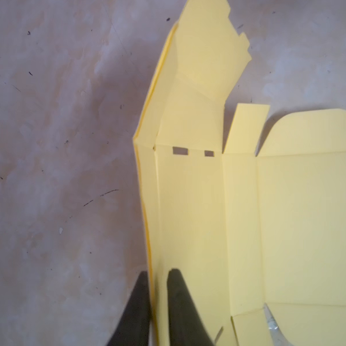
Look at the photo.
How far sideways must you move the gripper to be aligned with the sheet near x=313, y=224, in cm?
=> Best guess: 14.8 cm right.
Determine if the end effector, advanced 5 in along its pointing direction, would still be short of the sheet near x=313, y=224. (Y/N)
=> N.
